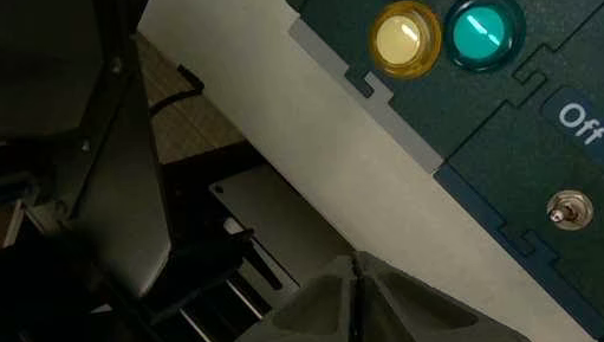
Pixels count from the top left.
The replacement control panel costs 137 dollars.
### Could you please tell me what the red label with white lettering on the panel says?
The label is blue; it says "Off".

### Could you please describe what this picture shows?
A gripper points toward a pale surface beside a dark green panel with a yellow and a teal round button, a metal toggle switch and an "Off" label, with dark equipment on the left.

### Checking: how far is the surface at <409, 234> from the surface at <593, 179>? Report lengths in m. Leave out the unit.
0.156

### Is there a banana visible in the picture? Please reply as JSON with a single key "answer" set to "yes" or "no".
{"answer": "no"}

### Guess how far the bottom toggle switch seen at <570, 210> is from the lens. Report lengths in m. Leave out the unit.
0.200

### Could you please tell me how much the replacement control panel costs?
137 dollars

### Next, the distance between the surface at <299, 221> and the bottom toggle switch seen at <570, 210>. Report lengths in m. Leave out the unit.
0.379

